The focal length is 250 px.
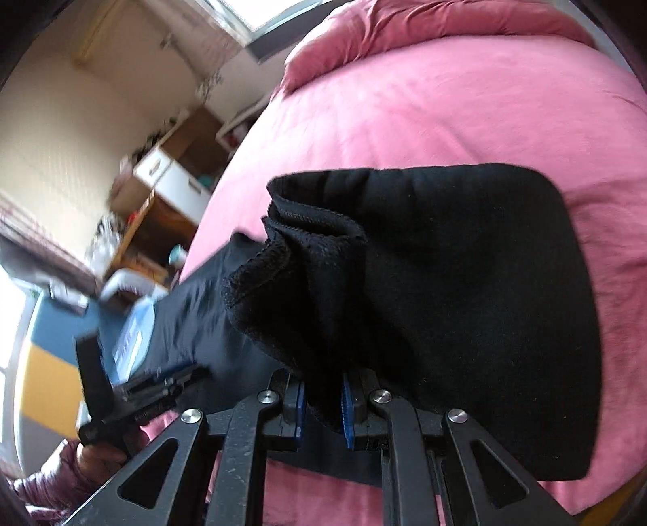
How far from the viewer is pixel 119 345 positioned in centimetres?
92.3

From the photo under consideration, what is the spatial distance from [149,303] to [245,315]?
104.0cm

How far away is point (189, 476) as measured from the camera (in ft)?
0.136

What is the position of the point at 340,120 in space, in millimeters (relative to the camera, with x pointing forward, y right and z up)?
(389, 35, 300)

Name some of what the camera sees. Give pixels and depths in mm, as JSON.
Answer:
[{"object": "pants", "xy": [444, 283], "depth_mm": 146}]

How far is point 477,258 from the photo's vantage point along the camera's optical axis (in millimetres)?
142

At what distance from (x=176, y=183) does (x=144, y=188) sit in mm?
240

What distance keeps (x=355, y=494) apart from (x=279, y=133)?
2.181ft

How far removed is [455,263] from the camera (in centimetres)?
14.6

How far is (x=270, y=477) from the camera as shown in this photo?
0.553 ft

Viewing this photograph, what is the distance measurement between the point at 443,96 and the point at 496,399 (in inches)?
16.44

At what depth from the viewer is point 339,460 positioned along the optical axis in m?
0.146

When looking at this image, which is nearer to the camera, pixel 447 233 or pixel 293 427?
pixel 293 427

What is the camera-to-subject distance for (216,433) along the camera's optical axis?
6.1cm

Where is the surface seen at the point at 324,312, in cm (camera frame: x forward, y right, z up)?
(9.0, 0.1, -1.1)

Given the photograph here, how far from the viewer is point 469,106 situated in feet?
0.791

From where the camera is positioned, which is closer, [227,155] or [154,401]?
[154,401]

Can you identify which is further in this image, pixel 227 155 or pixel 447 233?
pixel 227 155
